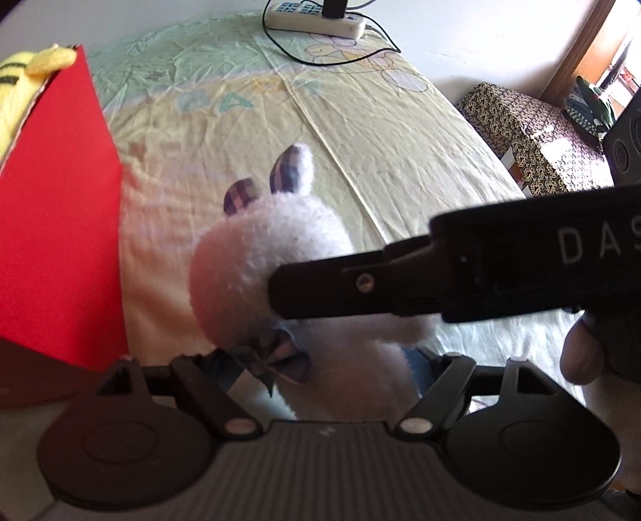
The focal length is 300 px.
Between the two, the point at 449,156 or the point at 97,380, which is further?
the point at 449,156

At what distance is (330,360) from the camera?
0.346 ft

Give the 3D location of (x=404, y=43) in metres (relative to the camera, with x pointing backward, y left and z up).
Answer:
(-0.590, -0.190, 0.569)

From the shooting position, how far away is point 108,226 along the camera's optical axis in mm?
166

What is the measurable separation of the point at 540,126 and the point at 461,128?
0.641 m

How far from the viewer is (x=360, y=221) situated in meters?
0.221

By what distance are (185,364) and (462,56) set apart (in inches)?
37.91

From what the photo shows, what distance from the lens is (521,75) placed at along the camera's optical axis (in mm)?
744

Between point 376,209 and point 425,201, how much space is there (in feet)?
0.157

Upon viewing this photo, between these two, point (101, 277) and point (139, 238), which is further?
point (139, 238)

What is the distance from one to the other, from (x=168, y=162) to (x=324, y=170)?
0.448 ft

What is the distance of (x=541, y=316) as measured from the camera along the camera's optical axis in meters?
0.208

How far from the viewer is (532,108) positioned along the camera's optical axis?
28.21 inches

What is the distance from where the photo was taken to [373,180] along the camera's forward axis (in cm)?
24.2

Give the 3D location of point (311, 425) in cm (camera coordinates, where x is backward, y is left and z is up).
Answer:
(-6.1, 0.4, -3.6)

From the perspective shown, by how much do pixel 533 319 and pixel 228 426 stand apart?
243mm

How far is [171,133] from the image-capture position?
235 mm

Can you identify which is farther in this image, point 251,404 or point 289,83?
point 289,83

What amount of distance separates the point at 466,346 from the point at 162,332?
200 millimetres

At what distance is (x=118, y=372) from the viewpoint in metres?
0.073

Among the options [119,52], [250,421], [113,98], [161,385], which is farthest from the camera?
[119,52]

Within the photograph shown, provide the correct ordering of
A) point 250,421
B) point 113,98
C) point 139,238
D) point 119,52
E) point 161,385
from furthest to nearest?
point 119,52 > point 113,98 > point 139,238 > point 161,385 > point 250,421

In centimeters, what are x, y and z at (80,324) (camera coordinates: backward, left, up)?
(-10.3, 11.9, -2.8)
